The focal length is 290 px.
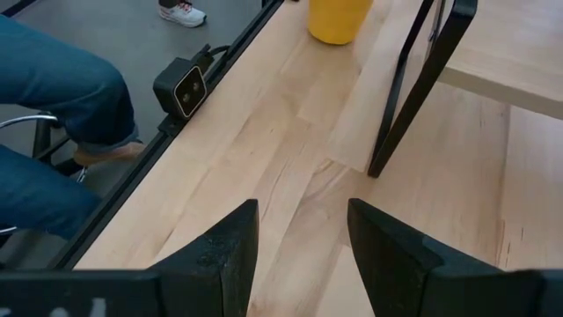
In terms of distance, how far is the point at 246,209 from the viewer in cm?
9.4

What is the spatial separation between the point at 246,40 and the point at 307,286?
317 millimetres

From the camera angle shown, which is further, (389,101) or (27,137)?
(27,137)

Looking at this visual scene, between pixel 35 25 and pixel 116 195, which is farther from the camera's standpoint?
pixel 35 25

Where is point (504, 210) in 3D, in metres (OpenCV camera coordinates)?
(0.224, 0.051, 0.285)

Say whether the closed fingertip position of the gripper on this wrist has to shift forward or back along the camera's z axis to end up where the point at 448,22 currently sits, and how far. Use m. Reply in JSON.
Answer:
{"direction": "forward", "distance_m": 0.035}

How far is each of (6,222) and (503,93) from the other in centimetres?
88.0

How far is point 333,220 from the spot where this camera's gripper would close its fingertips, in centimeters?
17.2

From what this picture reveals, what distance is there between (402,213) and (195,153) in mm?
218

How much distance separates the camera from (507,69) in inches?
6.71

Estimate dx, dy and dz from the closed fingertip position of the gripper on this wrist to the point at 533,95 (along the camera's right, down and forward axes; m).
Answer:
(0.135, -0.056, 0.054)

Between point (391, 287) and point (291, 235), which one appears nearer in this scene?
point (391, 287)

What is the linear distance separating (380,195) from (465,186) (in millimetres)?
94

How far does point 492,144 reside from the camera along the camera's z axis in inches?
12.72

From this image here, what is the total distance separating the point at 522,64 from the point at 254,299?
252mm

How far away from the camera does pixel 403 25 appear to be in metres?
0.420

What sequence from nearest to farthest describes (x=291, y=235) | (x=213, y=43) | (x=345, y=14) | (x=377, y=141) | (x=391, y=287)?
(x=391, y=287)
(x=291, y=235)
(x=377, y=141)
(x=345, y=14)
(x=213, y=43)

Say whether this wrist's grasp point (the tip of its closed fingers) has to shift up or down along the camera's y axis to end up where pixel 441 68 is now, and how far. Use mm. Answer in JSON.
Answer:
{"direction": "up", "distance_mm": 71}

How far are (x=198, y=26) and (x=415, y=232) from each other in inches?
69.53

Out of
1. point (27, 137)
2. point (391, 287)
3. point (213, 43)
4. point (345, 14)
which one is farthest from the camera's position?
point (213, 43)

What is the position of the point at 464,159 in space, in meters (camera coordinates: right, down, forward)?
(0.200, 0.000, 0.311)

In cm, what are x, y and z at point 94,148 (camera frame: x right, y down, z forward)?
(-53.9, -3.4, 81.4)

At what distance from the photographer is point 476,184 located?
297 millimetres

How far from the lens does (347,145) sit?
0.313 meters

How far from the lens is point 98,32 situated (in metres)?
1.535

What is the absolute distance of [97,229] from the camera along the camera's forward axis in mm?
260

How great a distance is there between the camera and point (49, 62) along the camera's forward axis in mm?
584
